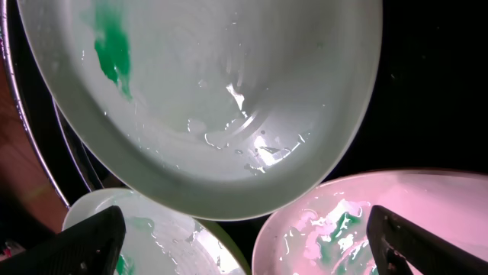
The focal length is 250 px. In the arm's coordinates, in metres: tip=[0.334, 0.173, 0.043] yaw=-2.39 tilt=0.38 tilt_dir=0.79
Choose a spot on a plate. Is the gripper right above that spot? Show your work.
Plate: pixel (210, 90)
Where the gripper would land: (274, 166)
Gap right in the picture ~ -0.037 m
Gap up in the picture ~ 0.038 m
Picture right, in the arm's axes = (cos(yaw), sin(yaw)) = (cos(-2.39), sin(-2.39)) = (-0.731, -0.683)
Picture up, in the arm's axes = (-sin(yaw), cos(yaw)) = (0.683, -0.731)
Move = gap right * picture right + gap up * picture up = -0.037 * (-0.731, -0.683) + 0.038 * (0.683, -0.731) = (0.053, -0.003) m
Target = tip + move = (0.334, 0.173) + (0.053, -0.003) = (0.387, 0.170) m
Distance to move = sqrt(0.053**2 + (-0.003)**2) = 0.053 m
Lined up (within 0.02 m)? 0.053 >= 0.02, so no
